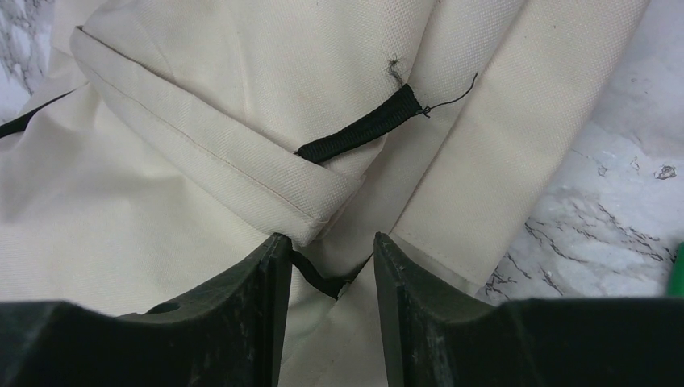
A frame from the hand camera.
Operator: Could you estimate how far the spot at pixel column 139, row 57 is from the camera?
Robot: The camera is 181 millimetres from the spot at pixel column 139, row 57.
Operator: depth of the black strap @ column 363, row 129
Robot: Around 128 millimetres.
Operator: I'd like the distance from the camera to the spot at pixel column 630, row 124.
Robot: The spot at pixel column 630, row 124 sits about 170 millimetres away.
Operator: Depth check: which is nearer the camera, the spot at pixel column 277, row 18 or the spot at pixel column 39, row 237?
Robot: The spot at pixel column 277, row 18 is in front.
